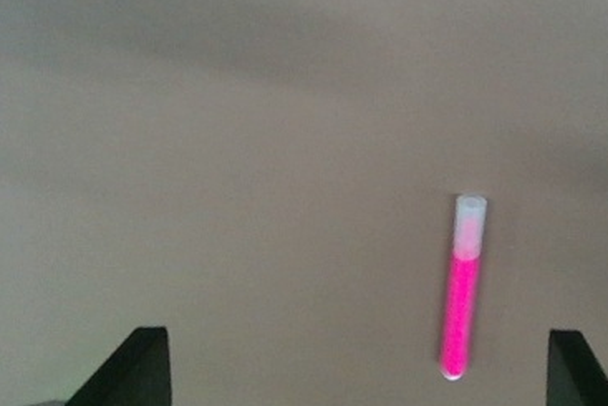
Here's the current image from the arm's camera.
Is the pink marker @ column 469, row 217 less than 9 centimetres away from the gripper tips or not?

Nope

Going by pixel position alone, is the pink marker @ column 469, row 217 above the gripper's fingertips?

Yep

